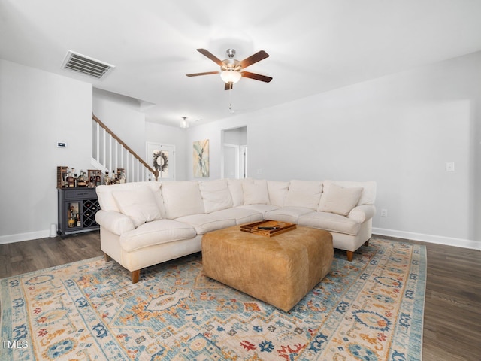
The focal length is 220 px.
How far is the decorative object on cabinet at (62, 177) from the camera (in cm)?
364.5
